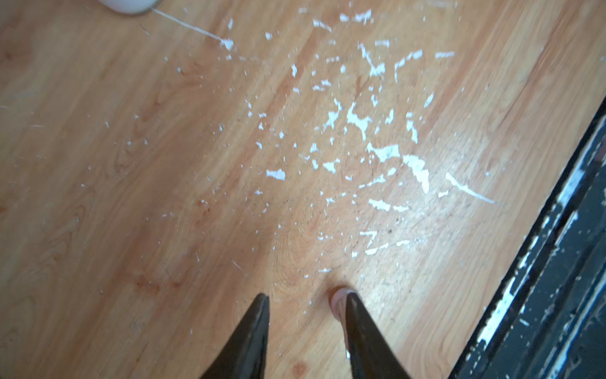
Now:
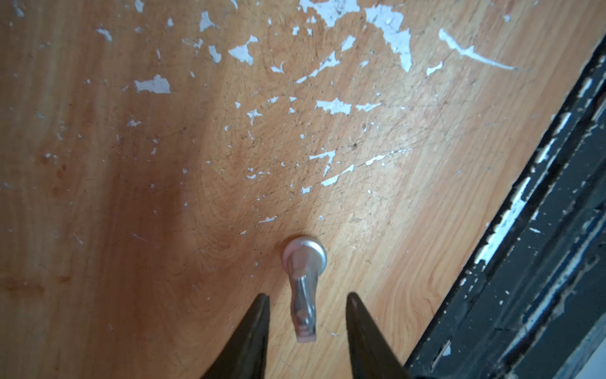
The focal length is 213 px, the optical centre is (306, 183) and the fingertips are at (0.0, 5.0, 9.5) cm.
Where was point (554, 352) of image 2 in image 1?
out of view
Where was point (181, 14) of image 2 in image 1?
[302, 142]
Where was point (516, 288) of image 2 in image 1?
[516, 374]
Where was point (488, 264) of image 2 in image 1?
[488, 345]
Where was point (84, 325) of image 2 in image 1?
[173, 325]
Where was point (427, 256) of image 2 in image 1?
[438, 325]
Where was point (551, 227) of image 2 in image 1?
[537, 323]
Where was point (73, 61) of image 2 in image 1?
[237, 155]
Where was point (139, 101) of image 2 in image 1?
[265, 181]
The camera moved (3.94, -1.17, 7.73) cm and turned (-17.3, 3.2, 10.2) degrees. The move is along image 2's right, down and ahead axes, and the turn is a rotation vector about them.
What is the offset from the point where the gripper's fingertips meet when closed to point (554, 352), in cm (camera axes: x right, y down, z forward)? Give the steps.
In image 1: out of view, so can't triangulate
Depth ≈ 17.0 cm
Right of the camera ≈ 19.9 cm
Down from the camera ≈ 12.8 cm
From the fingertips = (right, down, depth) - fingertips = (19.9, 12.8, 17.0) - (0.0, 5.0, 9.5) = (19.9, 7.8, 7.5) cm
Between the fingers? no
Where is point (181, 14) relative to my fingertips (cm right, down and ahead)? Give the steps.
In image 1: (302, 142)
Lens distortion: small
Without the rotation = (302, 142) rotated by (17.3, -3.2, -10.2) degrees = (275, 72)
Shift in x = 275 - 181 = 94 px
Pixels from centre = 275 - 306 = -31 px
Depth = (focal length × move right - pixels from centre × move ahead) / shift = (213 × 3.94 - (-31) × 7.73) / 94 = (839.22 - (-239.63)) / 94 = 1078.85 / 94 = 11.5 cm
Right of the camera ≈ -6.8 cm
Down from the camera ≈ -8.6 cm
From the fingertips = (right, down, depth) - fingertips = (-6.8, -8.6, 11.5) - (0.0, 5.0, 9.5) = (-6.8, -13.6, 2.0) cm
Between the fingers? no
